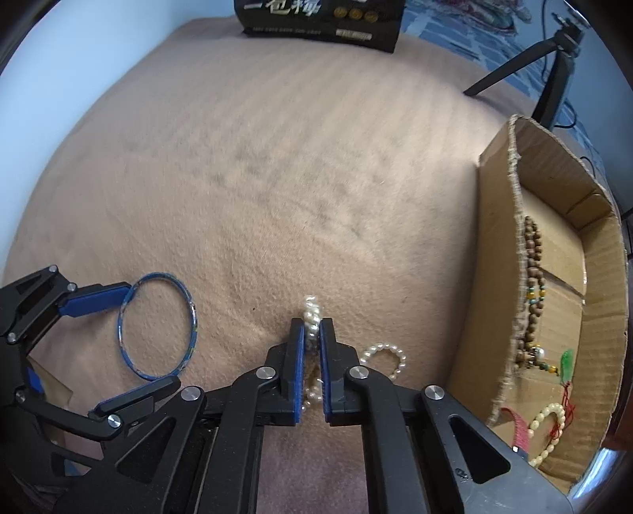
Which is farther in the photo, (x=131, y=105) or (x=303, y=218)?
(x=131, y=105)

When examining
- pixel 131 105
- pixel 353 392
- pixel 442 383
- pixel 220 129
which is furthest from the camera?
pixel 131 105

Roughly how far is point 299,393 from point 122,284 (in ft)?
0.47

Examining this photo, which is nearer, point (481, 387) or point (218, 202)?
point (481, 387)

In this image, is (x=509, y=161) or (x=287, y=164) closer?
(x=509, y=161)

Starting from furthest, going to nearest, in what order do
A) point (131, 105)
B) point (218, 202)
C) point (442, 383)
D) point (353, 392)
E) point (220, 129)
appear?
point (131, 105)
point (220, 129)
point (218, 202)
point (442, 383)
point (353, 392)

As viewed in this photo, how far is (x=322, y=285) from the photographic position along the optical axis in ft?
0.45

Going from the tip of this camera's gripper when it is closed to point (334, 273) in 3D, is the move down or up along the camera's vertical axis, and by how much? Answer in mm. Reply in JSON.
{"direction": "up", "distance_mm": 30}

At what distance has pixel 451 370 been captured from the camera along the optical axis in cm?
11.9

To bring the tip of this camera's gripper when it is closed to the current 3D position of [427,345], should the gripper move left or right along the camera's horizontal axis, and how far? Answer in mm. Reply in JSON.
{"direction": "right", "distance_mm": 67}

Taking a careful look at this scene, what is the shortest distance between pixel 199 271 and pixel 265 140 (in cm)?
11.0

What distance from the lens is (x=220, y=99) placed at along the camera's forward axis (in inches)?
7.60

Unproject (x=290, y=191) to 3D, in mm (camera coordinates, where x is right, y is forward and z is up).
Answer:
(-13, 156, 47)

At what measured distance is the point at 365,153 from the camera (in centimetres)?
16.5

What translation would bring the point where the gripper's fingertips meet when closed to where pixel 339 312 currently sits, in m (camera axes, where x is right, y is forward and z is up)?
(0.015, 0.003, 0.009)

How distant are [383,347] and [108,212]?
24.5cm

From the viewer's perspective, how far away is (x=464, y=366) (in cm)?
10.2

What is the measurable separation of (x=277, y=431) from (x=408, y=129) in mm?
241

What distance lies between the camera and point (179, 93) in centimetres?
20.5

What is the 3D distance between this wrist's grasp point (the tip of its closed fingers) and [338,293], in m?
0.03

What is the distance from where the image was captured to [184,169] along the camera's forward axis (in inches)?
6.59

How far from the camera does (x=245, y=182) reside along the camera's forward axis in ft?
0.53

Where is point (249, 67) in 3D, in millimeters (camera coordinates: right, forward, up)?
(-73, 212, 229)

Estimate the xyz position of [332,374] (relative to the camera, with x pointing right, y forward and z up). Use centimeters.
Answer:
(0.8, 8.0, -4.0)

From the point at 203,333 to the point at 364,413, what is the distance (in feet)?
0.34

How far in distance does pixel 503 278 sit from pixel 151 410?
0.18 m

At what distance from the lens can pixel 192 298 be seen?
0.451 ft
